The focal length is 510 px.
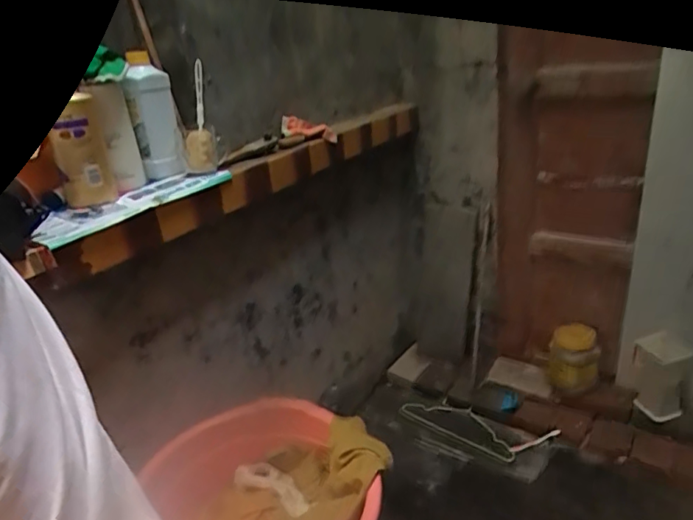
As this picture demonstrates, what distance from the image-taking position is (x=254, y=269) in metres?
1.328

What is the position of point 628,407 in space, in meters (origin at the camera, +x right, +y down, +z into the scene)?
(0.950, 0.497, 1.714)

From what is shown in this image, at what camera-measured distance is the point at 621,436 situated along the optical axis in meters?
1.692

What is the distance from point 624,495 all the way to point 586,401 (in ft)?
1.118

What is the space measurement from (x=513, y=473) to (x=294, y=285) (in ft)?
2.965

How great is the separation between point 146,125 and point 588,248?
139.5 cm

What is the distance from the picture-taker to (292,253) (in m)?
1.461

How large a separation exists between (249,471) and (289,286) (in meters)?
0.529

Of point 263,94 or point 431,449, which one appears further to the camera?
point 431,449

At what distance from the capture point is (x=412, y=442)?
177.3 centimetres

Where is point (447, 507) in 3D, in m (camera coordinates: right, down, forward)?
(0.297, 0.731, 1.501)

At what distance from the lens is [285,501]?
3.500 feet

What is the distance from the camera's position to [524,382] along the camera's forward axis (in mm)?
1892

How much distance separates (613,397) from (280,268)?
1.232 metres

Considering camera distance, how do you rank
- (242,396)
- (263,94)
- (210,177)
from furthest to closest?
(263,94) > (242,396) > (210,177)

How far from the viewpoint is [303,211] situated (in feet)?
4.849

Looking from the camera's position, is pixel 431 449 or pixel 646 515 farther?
pixel 431 449

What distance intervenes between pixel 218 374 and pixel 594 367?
4.325ft

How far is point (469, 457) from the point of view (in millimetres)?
1671

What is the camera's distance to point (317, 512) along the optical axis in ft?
3.360

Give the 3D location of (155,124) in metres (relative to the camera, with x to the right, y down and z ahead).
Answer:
(-0.410, -0.290, 1.094)

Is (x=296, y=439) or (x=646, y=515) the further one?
(x=646, y=515)

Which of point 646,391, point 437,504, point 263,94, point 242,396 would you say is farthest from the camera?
point 646,391
